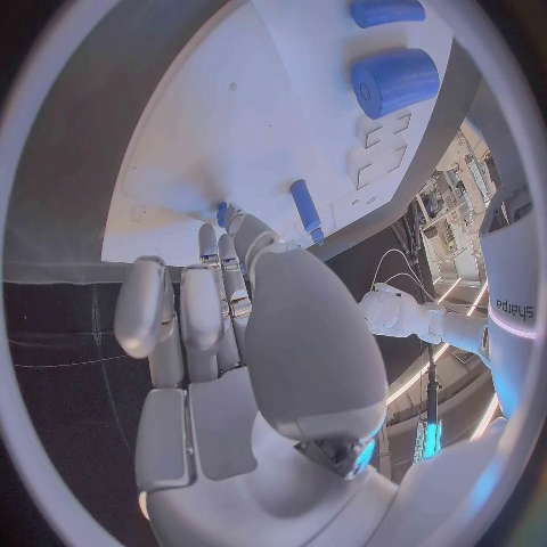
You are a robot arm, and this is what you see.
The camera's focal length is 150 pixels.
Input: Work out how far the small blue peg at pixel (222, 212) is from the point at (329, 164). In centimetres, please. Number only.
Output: 11.6
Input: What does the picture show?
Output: A wrist-camera view of a robotic hand working with blue objects on a white table.
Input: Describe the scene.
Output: A grey robotic hand with several fingers reaches over a white table that has blue cylindrical objects on it. To the right, another white robotic hand and arm can be seen, with a bright indoor space with light strips behind it. The view is framed by a round, wide-angle lens edge.
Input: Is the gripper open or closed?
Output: It is partly closed, with the thumb and a finger pinching near a small blue object.
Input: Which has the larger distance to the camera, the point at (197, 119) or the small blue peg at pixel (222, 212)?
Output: small blue peg at pixel (222, 212)
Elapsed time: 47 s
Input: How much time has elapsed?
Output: 47 seconds
